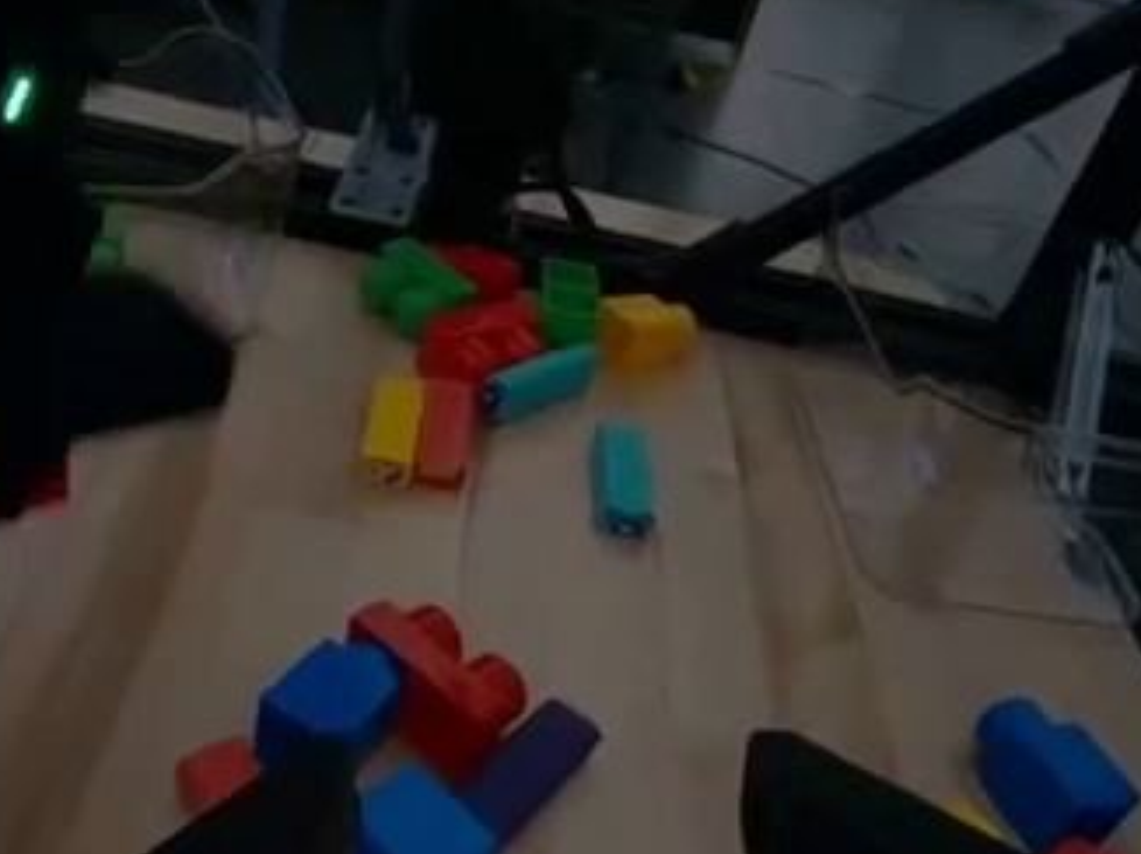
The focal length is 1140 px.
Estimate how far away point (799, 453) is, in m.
0.621
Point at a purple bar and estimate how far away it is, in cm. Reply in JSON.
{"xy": [544, 750], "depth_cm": 39.9}
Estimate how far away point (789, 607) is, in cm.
51.5
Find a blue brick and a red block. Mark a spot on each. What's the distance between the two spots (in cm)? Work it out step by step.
Blue brick: at (334, 698), depth ≈ 37.6 cm
Red block: at (460, 694), depth ≈ 38.9 cm
Offset across the image ≈ 4.2 cm
Depth offset = 38.9 - 37.6 = 1.3 cm
Distance = √(offset across the image² + depth offset²) = √(4.2² + 1.3²) = 4.4 cm
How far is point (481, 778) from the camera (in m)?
0.384
